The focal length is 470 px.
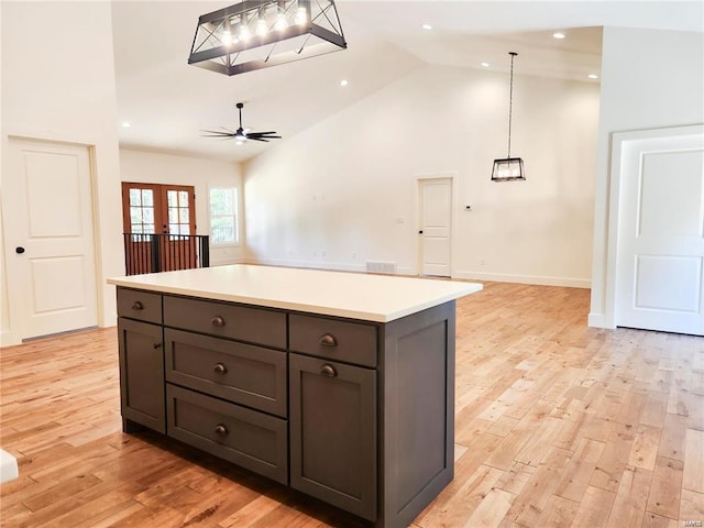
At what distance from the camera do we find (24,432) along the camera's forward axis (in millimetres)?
2650

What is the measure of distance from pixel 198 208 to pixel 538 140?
25.3ft

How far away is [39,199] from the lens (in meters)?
4.55

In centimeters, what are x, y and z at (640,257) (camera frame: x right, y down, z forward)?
(297, -6, 488)

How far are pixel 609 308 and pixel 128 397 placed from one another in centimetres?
465

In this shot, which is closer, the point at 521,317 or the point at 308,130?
the point at 521,317

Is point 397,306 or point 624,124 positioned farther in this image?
point 624,124

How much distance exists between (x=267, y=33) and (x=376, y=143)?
24.9 feet

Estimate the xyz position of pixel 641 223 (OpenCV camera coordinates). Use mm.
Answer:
(2960, -410, 4844)

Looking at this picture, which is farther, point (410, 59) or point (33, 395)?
point (410, 59)

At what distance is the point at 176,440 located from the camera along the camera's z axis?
2477 millimetres

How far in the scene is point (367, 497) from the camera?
1.70 meters

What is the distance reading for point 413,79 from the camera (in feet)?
29.8

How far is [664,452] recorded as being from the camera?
7.81 ft

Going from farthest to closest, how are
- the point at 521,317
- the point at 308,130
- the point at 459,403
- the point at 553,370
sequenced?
1. the point at 308,130
2. the point at 521,317
3. the point at 553,370
4. the point at 459,403

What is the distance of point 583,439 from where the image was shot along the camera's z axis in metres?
2.54

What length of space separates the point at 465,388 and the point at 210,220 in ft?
31.7

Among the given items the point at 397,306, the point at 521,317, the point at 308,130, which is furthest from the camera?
the point at 308,130

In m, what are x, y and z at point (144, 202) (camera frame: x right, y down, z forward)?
(-4.54, -1.34, 10.38)

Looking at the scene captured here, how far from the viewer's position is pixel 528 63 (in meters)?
6.98

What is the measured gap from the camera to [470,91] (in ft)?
27.7

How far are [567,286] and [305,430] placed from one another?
7048 millimetres

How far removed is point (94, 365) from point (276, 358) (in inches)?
105
